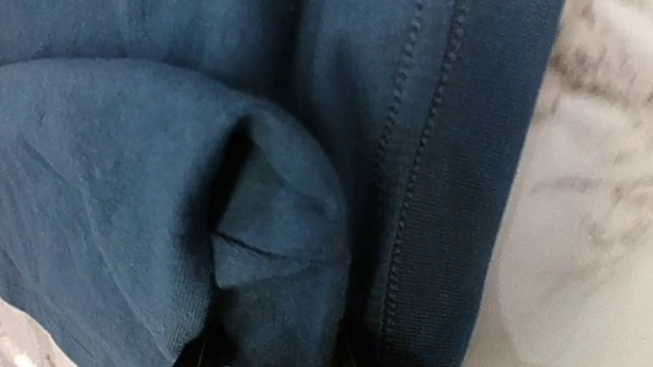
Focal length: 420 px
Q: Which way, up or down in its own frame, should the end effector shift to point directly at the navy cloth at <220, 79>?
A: Up.
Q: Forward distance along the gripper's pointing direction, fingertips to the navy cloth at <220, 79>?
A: 2.7 centimeters.
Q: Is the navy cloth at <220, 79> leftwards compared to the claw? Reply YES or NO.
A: YES.
